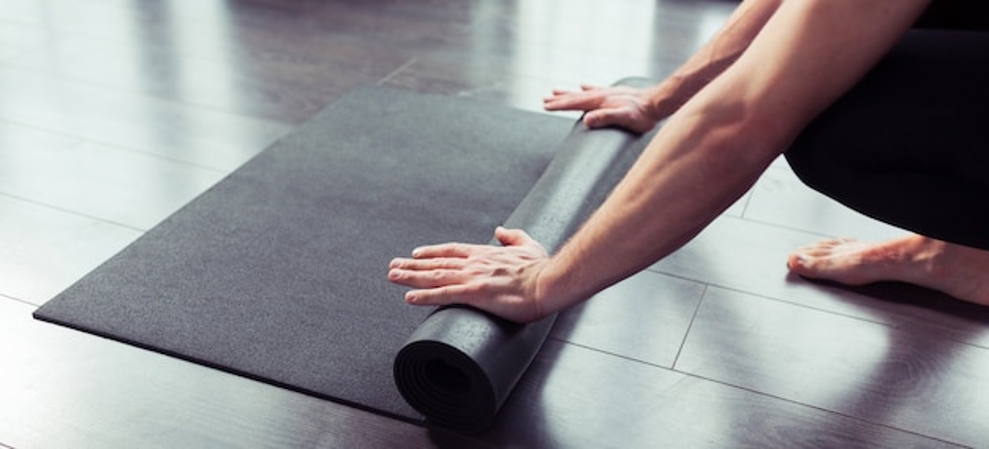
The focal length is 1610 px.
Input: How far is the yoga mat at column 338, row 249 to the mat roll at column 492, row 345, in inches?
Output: about 18 inches
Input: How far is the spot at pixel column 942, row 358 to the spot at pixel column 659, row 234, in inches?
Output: about 19 inches
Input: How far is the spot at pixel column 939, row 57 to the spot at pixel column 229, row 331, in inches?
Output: about 37 inches
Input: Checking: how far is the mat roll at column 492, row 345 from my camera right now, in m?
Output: about 1.90 meters
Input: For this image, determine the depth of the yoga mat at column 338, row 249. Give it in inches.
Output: about 90 inches
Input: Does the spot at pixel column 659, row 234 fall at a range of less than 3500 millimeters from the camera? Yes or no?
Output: yes
